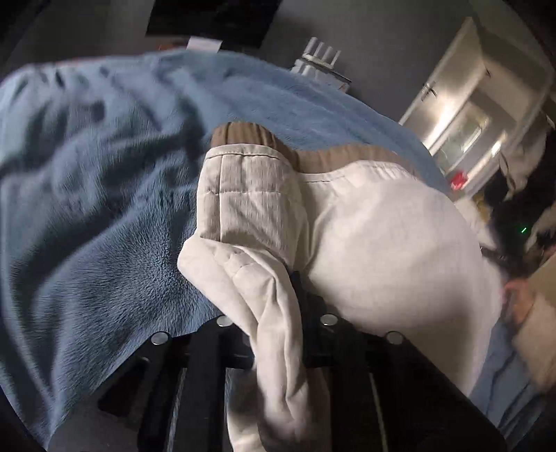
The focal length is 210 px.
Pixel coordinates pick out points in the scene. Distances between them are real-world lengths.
Now find how far point (126, 96) is from point (256, 67). No need to be exact. Spell it out. two hundred eighty-two millimetres
how far away is point (256, 67) from the blue blanket at (104, 216)
No need to be exact. Spell it out. four hundred twelve millimetres
Say whether point (394, 90) sits closer to the lens than the blue blanket at (104, 216) does. True or false? false
Point (184, 292) vs point (208, 112), which is nearer the lens? point (184, 292)
Please tell me the depth of point (256, 67) as seen from the camera. No need to be exact. Spell it out. three hundred fifty-nine millimetres
How far is point (126, 96) from me, looking through this camera? No need to be exact. Spell it out. one hundred ninety-two millimetres
How much distance separates the camera from point (256, 67)? No need to be exact. Spell it out. three hundred fifty-nine millimetres
